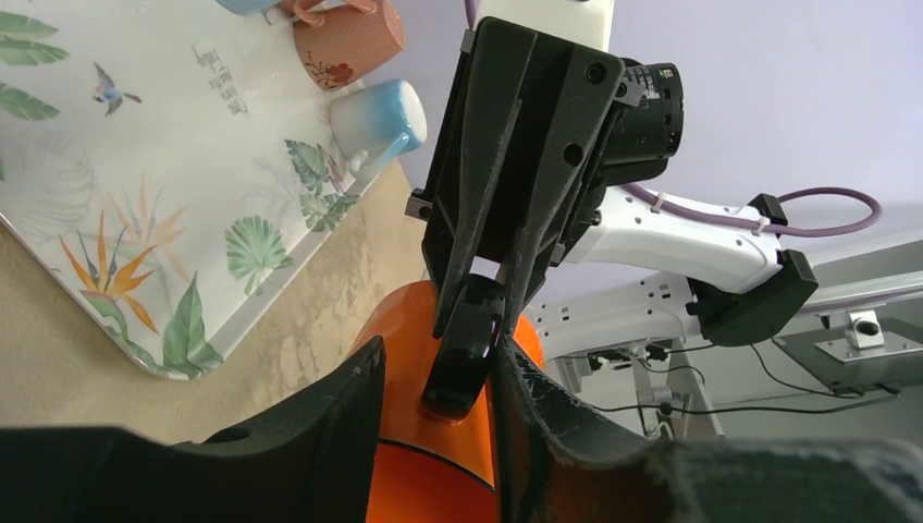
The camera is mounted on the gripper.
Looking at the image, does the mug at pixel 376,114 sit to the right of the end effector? no
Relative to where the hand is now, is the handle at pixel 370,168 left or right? left
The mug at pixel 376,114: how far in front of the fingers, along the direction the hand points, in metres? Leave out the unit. 0.398
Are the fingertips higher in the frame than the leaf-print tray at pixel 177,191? no
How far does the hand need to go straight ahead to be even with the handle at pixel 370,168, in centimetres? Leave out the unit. 35.9
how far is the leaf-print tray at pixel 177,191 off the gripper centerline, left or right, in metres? left 0.198
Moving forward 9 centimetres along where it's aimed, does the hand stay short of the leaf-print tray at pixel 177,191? yes
